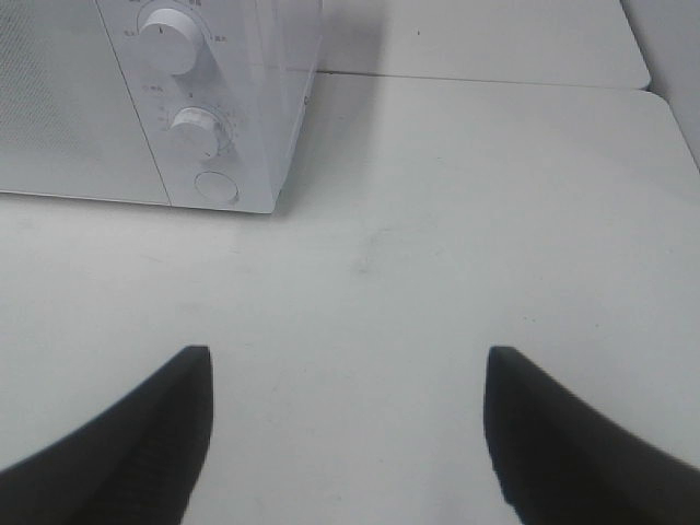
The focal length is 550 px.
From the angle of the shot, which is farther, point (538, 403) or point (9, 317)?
point (9, 317)

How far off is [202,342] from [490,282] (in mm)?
236

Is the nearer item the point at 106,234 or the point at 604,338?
the point at 604,338

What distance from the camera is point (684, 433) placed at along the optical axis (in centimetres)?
37.6

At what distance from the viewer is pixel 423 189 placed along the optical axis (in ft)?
1.724

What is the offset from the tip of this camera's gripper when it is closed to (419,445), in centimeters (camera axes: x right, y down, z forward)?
(4.6, 10.6, 24.8)

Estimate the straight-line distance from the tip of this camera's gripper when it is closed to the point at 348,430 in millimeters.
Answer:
273

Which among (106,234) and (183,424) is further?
(106,234)

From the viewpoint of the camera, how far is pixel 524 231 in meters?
0.493

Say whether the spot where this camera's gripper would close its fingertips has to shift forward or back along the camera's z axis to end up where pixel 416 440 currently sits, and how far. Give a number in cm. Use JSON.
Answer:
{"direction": "forward", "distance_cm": 25.0}

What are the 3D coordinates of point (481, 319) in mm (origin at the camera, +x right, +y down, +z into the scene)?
(104, 62, 432)

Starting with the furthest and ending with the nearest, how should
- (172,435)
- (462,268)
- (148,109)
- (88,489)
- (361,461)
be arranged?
(462,268)
(148,109)
(361,461)
(172,435)
(88,489)

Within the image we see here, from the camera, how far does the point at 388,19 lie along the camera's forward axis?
728 millimetres

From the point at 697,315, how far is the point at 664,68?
1.103ft

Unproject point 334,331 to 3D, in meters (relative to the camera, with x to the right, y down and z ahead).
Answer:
(-0.012, 0.070, 0.424)

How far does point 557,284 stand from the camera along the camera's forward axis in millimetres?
454

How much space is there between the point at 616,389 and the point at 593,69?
1.371ft

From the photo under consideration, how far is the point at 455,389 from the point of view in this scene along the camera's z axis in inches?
15.53

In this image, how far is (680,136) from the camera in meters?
0.581

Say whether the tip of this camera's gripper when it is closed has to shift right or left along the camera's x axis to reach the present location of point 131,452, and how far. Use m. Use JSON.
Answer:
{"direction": "left", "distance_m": 0.030}

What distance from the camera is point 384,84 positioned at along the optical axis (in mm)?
634

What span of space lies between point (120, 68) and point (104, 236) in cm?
16.5

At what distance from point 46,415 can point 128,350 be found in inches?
2.59

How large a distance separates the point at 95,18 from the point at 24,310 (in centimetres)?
23.3

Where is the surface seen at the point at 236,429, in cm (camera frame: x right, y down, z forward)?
(-7.7, 12.8, 37.5)

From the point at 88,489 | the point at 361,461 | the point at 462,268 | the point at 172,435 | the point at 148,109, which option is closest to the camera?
the point at 88,489

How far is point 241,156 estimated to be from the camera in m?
0.431
